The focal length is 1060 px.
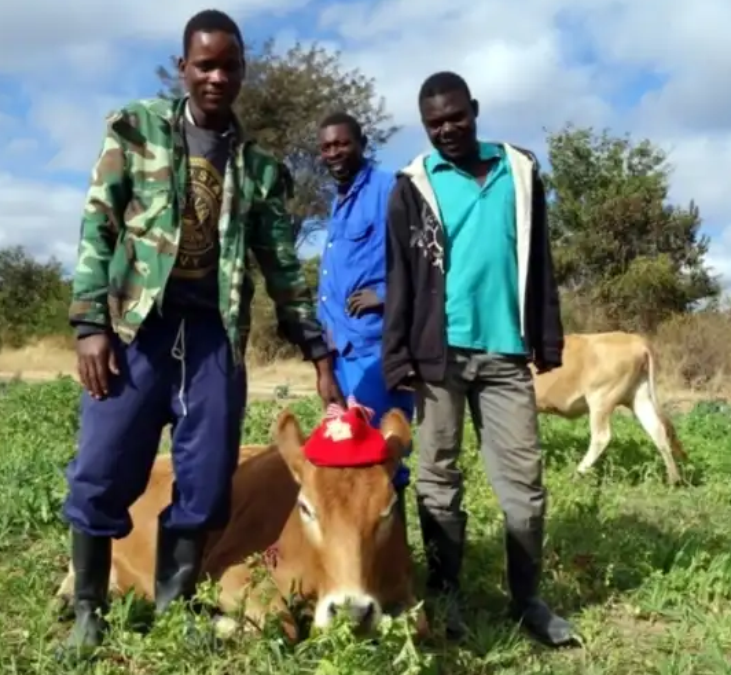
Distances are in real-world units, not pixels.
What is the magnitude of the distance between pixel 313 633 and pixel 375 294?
1652 mm

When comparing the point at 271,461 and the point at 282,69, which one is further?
the point at 282,69

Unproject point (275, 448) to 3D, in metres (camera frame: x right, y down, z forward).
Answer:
(-0.40, 0.50, 4.71)

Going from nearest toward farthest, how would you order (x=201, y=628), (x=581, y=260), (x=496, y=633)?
(x=201, y=628), (x=496, y=633), (x=581, y=260)

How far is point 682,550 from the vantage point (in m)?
5.13

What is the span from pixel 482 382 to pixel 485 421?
0.54 feet

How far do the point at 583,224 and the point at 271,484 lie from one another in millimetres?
21095

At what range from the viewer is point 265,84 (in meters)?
29.3

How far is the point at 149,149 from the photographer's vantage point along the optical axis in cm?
355

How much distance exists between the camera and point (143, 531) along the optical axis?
4.65 metres

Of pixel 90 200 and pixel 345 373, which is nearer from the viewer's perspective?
pixel 90 200

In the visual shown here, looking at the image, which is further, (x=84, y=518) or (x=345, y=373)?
(x=345, y=373)

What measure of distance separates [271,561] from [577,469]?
14.7 feet

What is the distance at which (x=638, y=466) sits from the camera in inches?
326

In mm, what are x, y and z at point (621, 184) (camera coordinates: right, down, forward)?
(5941, -3535, 24567)

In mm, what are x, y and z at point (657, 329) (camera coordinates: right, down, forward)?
(5729, -161, 20767)

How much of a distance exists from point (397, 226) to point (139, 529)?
177cm

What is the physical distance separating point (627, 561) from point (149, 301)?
2.96 metres

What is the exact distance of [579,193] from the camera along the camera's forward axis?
25.2 m

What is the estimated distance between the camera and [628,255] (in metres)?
24.3

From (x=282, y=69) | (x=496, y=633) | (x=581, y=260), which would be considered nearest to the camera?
(x=496, y=633)

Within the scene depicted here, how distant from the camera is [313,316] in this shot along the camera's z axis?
401 cm

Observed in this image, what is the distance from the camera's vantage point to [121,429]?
352 centimetres
